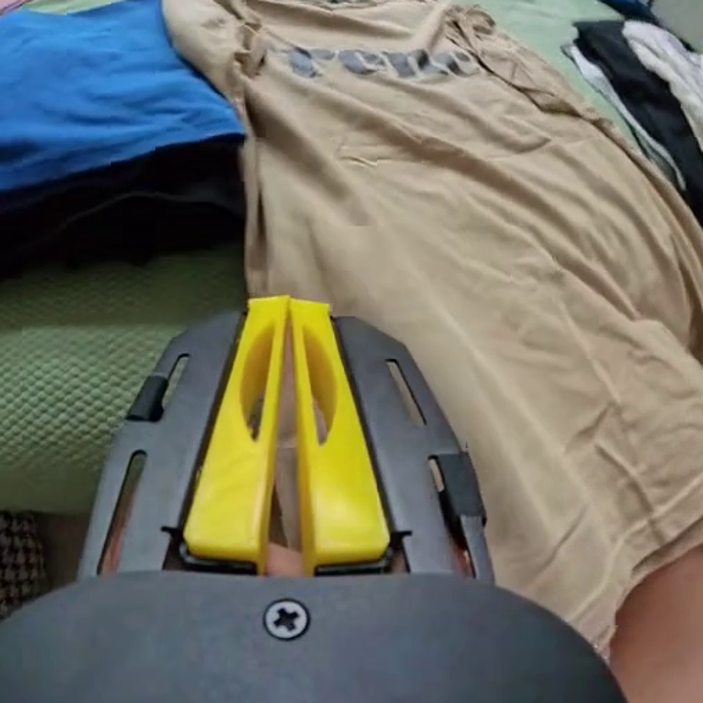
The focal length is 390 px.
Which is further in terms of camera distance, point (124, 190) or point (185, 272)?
point (185, 272)

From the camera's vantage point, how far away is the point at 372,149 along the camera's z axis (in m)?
0.313

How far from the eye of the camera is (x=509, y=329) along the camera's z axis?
27.1 centimetres

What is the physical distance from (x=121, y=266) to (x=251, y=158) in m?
0.125

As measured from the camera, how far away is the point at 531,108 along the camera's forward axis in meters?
0.387

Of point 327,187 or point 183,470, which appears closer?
point 183,470

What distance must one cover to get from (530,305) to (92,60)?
42.3 centimetres

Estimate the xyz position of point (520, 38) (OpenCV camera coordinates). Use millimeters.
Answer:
(303, -507, 487)

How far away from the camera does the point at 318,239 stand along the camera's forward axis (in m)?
0.248

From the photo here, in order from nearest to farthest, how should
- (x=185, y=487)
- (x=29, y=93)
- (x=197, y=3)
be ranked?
(x=185, y=487) → (x=29, y=93) → (x=197, y=3)

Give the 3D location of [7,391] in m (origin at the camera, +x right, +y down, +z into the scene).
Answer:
(-0.239, 0.034, 0.203)

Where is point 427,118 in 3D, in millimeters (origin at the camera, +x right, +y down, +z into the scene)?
(83, -231, 345)

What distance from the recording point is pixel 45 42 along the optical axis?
0.699 ft

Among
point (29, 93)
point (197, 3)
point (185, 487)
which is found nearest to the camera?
point (185, 487)

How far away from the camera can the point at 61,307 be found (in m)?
0.227

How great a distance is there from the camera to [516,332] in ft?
0.889

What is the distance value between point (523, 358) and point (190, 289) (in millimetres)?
241

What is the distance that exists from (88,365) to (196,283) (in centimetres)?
9.6

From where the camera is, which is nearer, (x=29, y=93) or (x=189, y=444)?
(x=189, y=444)

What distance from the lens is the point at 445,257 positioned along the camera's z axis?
0.280 metres

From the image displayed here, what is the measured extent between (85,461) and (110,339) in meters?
0.088

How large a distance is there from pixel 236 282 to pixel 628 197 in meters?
0.408

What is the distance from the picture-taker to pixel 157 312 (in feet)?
0.801
